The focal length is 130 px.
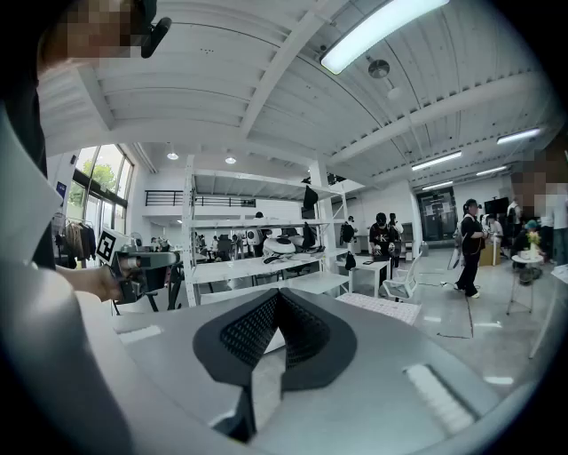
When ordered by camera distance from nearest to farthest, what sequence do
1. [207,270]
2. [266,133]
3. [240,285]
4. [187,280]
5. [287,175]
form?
[187,280], [207,270], [266,133], [240,285], [287,175]

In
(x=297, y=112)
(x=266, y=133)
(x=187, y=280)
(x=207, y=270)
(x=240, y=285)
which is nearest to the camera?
(x=187, y=280)

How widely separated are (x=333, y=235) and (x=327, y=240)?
6.20 inches

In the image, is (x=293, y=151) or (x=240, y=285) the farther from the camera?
(x=240, y=285)

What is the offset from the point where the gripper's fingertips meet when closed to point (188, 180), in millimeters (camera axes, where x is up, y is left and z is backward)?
(377, 721, -760)

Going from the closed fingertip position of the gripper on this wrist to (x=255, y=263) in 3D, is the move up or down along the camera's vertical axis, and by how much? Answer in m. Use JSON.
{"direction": "down", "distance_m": 0.343}

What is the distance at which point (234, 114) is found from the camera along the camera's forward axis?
145.6 cm

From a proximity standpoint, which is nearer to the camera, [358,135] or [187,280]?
[187,280]

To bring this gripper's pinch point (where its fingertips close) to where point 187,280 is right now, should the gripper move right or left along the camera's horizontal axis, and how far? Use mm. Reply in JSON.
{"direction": "left", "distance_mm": 679}

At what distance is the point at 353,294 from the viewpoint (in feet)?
3.624

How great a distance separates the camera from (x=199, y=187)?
4.125 feet

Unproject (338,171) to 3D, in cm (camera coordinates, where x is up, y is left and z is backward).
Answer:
(119.4, -125.7, -286.9)

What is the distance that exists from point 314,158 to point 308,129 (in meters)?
0.612

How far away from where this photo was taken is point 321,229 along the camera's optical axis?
221.3cm

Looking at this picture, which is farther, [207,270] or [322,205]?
[322,205]

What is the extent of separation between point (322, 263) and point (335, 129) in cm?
223.1

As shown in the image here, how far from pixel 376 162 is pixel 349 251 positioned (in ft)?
8.143

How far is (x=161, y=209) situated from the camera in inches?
194.97

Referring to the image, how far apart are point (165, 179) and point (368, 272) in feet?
28.347

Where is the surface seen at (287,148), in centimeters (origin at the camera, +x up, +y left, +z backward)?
(124.7, -6.1, -206.9)

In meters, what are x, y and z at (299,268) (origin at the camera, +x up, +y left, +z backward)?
(-0.834, -0.279, -2.381)

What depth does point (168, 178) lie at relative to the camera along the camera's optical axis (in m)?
4.882

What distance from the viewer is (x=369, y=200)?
4399 mm

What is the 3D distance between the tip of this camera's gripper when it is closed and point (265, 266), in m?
1.096

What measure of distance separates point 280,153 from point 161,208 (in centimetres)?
637.4

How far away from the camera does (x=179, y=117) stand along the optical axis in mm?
1264

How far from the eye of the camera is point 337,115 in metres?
1.515
